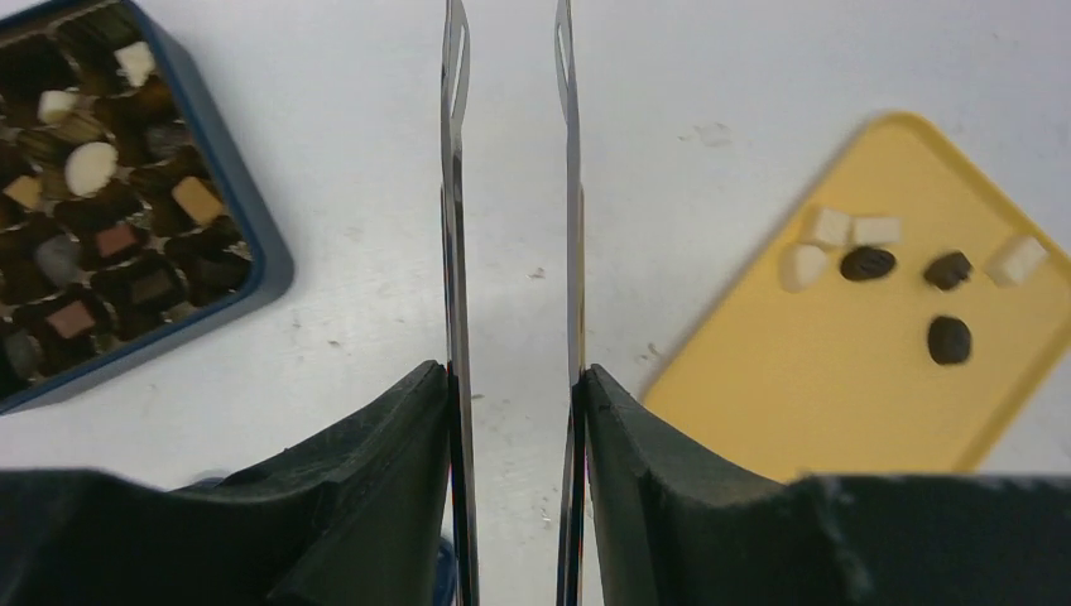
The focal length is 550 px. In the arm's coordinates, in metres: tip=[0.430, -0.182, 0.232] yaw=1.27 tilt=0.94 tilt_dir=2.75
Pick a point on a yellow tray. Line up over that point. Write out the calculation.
Yellow tray: pixel (805, 388)
Spot straight below the gripper: (488, 350)
Gap right in the picture ≈ 0.223 m
Gap up in the picture ≈ -0.025 m
Picture right, in the arm's axes = (cos(yaw), sin(yaw)) = (cos(1.27), sin(1.27)) = (0.296, 0.955)
Picture up, in the arm's axes = (-sin(yaw), cos(yaw)) = (-0.955, 0.296)
Move = gap right · picture right + gap up · picture up = 0.223 · (0.296, 0.955) + (-0.025) · (-0.955, 0.296) = (0.090, 0.206) m
Target = tip + move = (0.430, -0.182) + (0.090, 0.206) = (0.520, 0.024) m
Distance to move = √(0.090² + 0.206²) = 0.225 m
Lined up before moving (within 0.02 m)? 0.225 ≥ 0.02, so no
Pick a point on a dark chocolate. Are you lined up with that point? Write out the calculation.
Dark chocolate: pixel (950, 333)
Spot straight below the gripper: (488, 350)
Gap right in the picture ≈ 0.324 m
Gap up in the picture ≈ 0.014 m
Picture right, in the arm's axes = (cos(yaw), sin(yaw)) = (cos(1.27), sin(1.27)) = (0.296, 0.955)
Picture up, in the arm's axes = (-sin(yaw), cos(yaw)) = (-0.955, 0.296)
Move = gap right · picture right + gap up · picture up = 0.324 · (0.296, 0.955) + 0.014 · (-0.955, 0.296) = (0.083, 0.314) m
Target = tip + move = (0.430, -0.182) + (0.083, 0.314) = (0.513, 0.132) m
Distance to move = √(0.083² + 0.314²) = 0.325 m
Lined up (within 0.02 m)? 0.325 ≥ 0.02, so no
